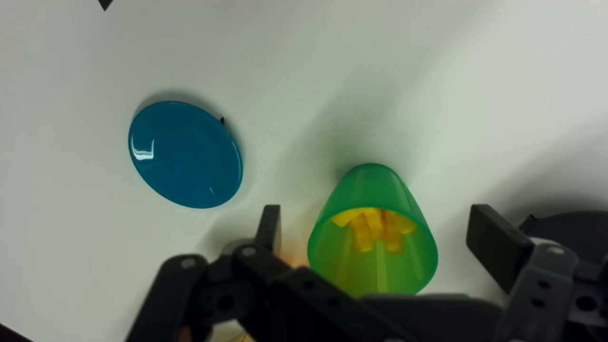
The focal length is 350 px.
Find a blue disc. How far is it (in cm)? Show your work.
Position in the image: (186, 155)
Opposite edges: (130, 126), (241, 182)
Size in pixels = √((241 − 130)² + (182 − 126)²) = 124 px
Real size ≈ 9.7 cm
Depth = focal length × real size ÷ size in pixels = 350 × 9.7 ÷ 124 = 27.4 cm
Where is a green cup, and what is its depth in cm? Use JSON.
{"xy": [373, 188], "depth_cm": 21.3}
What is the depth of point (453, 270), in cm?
30.5
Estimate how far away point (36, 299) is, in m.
0.43
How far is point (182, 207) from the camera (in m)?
0.32
